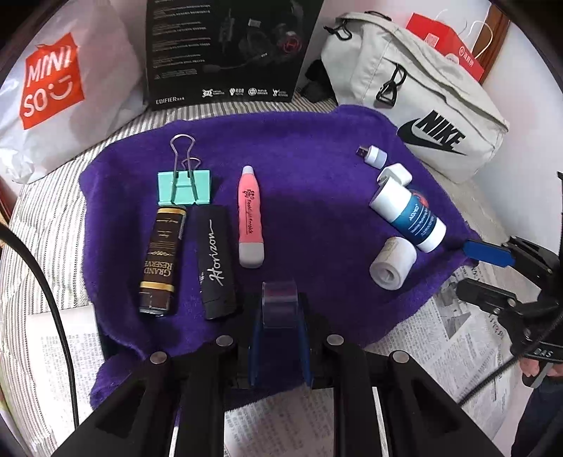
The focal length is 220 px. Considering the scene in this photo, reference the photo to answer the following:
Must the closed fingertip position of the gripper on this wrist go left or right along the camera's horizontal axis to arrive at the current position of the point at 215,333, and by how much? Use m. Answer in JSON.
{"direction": "left", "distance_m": 0.037}

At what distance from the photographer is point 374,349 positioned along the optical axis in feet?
0.442

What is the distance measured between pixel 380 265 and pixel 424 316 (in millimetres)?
78

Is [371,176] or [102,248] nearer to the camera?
[102,248]

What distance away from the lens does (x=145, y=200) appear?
14.7 cm

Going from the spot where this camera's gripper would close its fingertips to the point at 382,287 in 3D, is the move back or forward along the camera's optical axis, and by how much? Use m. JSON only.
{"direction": "forward", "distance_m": 0.020}

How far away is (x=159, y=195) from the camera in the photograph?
0.145m

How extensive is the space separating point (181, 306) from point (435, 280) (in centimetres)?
17.8

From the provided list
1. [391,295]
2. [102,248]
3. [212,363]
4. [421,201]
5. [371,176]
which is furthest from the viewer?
[371,176]

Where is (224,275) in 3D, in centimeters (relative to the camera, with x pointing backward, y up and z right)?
(-12.6, -1.8, -3.2)

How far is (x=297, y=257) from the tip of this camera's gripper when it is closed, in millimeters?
36

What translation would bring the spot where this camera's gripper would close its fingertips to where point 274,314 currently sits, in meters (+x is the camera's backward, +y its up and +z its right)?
(0.022, -0.002, -0.002)

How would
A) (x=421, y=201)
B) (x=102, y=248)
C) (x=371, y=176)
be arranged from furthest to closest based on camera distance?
1. (x=371, y=176)
2. (x=421, y=201)
3. (x=102, y=248)

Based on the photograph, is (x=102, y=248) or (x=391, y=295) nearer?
(x=102, y=248)

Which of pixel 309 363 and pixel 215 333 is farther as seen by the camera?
pixel 215 333

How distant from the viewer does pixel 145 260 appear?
0.122m

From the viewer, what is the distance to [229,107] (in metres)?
0.246

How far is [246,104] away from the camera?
25.4 cm

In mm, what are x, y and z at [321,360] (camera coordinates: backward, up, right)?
(-71, -43, 16)

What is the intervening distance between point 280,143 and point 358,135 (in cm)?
10.8

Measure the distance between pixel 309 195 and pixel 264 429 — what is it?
183mm

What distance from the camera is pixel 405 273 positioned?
0.136 m

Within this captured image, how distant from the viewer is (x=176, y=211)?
141 mm

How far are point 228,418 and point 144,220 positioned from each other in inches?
5.86

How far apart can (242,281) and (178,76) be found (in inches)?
10.25

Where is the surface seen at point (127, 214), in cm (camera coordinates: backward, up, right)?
(-13.1, 2.2, -11.2)

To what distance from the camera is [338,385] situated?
0.190 ft
